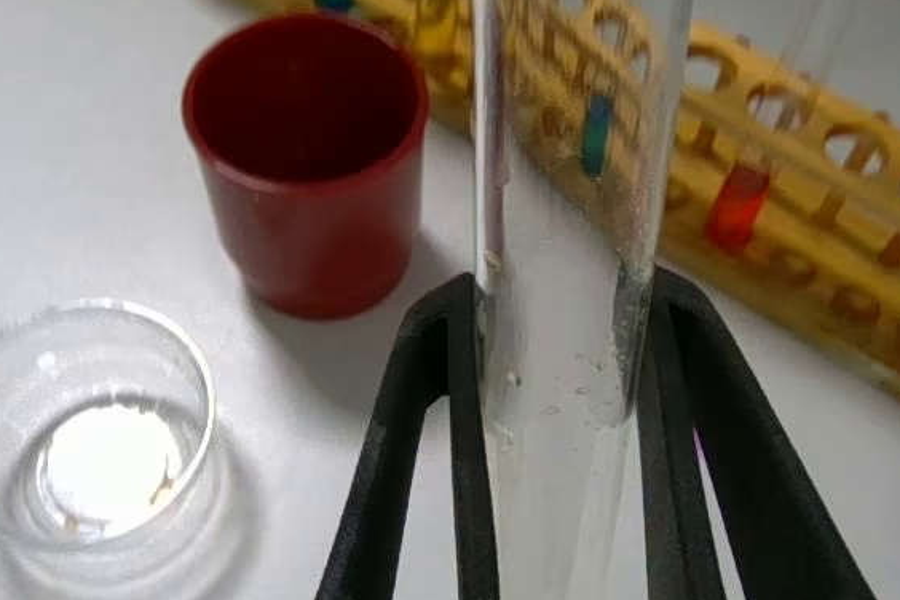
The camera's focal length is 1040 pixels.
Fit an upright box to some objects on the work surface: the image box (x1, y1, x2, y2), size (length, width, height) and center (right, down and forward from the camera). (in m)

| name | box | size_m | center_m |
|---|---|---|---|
| red cup | [182, 13, 429, 319] | [0.081, 0.080, 0.089] | [-0.051, -0.043, 0.388] |

